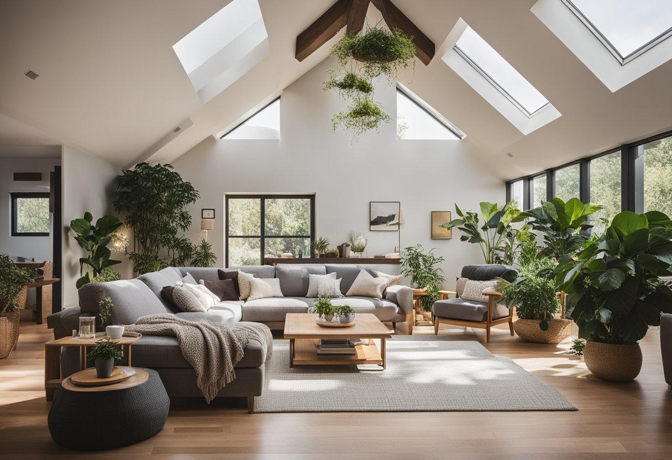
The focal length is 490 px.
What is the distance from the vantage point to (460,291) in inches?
259

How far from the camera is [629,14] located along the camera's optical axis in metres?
4.96

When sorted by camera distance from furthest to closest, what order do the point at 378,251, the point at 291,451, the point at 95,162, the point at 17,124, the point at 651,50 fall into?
the point at 378,251
the point at 95,162
the point at 17,124
the point at 651,50
the point at 291,451

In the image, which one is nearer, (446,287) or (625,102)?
(625,102)

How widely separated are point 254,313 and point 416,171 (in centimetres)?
491

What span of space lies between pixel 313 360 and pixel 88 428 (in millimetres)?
2142

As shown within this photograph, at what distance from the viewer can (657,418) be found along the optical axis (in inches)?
132

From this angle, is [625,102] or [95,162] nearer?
[625,102]

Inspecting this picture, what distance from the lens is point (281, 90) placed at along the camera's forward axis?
30.2 ft

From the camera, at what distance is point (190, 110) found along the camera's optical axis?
7316 mm

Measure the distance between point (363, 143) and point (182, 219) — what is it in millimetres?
3682

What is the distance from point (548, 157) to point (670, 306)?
13.8ft

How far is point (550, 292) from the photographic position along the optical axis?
5547 mm

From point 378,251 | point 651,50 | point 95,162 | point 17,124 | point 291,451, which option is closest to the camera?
point 291,451

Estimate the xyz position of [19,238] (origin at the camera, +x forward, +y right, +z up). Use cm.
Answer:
(895, -582, -16)

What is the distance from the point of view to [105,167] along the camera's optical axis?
813 cm

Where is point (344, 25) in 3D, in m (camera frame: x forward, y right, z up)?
(7.32, 0.13, 3.08)

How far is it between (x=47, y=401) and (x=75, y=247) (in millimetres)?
3956

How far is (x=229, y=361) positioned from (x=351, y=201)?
20.5 ft

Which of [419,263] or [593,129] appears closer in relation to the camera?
[593,129]

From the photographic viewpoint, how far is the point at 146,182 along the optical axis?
27.1 ft

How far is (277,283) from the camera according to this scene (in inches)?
262

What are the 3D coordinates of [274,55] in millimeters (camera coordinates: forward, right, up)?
(7180, -908, 2569)
